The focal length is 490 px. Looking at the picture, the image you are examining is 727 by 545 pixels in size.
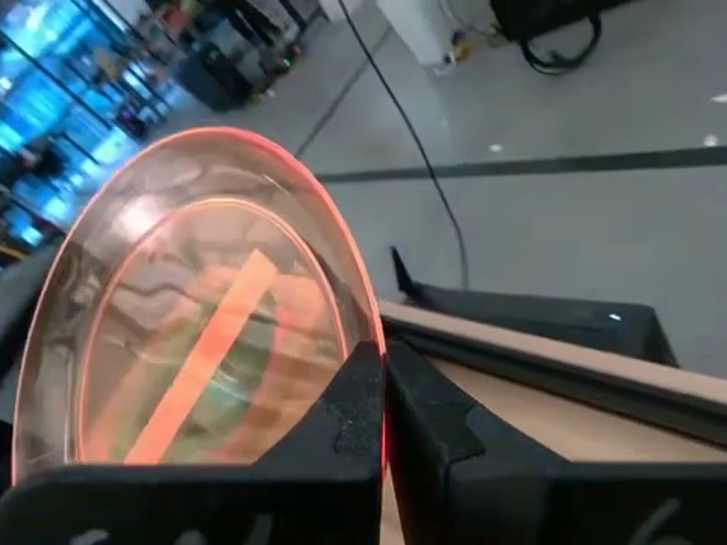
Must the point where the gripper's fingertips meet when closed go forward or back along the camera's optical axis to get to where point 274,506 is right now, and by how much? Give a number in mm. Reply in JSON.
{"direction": "back", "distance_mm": 74}

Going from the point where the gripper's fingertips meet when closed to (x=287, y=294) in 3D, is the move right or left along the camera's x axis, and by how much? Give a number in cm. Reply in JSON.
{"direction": "left", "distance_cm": 2.7}

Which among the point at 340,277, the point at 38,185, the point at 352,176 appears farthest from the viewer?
the point at 38,185

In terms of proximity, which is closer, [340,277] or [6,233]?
[340,277]

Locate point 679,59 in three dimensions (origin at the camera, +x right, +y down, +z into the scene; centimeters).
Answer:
(99.6, -67.3, 160.0)

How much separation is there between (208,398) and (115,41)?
15.298 ft

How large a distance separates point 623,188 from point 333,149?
5.316 feet

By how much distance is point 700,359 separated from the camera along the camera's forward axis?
3.407 ft

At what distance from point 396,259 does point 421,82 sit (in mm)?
1857

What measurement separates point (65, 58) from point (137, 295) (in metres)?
4.56

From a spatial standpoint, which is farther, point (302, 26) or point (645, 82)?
point (302, 26)

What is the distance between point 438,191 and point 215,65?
9.442ft

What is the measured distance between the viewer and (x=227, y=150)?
155 millimetres

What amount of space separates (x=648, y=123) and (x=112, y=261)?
5.573ft

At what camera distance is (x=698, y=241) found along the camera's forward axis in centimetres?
119.9

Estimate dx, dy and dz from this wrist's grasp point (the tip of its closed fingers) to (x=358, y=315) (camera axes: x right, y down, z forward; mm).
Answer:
(-6, -8, 13)

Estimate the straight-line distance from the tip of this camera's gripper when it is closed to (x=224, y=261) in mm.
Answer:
69

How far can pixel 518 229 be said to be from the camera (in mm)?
1556

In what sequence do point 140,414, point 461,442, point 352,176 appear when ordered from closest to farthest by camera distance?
point 461,442 → point 140,414 → point 352,176

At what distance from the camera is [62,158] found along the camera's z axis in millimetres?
3755

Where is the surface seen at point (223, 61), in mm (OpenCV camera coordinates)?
(-1154, -1732, 3982)

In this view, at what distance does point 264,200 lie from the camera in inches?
5.82

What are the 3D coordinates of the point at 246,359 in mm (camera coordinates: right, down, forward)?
(-34, 25, 138)

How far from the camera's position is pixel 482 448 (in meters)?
0.06

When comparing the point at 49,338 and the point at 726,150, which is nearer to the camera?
the point at 49,338

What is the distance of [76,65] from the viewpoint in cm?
378.8

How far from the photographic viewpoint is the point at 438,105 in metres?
2.36
